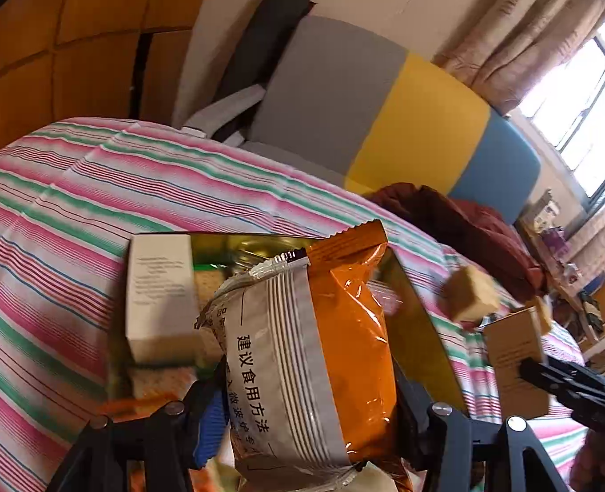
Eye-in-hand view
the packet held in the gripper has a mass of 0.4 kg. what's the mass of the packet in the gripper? the packet has a mass of 0.4 kg.
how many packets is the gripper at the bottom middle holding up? it's holding up one packet.
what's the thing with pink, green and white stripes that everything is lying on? a striped cloth
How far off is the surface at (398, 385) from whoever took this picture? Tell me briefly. The depth of the surface at (398, 385) is 8.2 centimeters.
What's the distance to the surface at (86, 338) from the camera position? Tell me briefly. From the lens, the surface at (86, 338) is about 16.8 centimeters away.
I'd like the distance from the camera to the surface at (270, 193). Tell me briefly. From the viewpoint of this photo, the surface at (270, 193) is 38.2 centimeters away.
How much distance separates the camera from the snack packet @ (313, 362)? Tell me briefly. The distance from the camera to the snack packet @ (313, 362) is 7.9 centimeters.
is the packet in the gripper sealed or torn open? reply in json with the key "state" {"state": "sealed"}
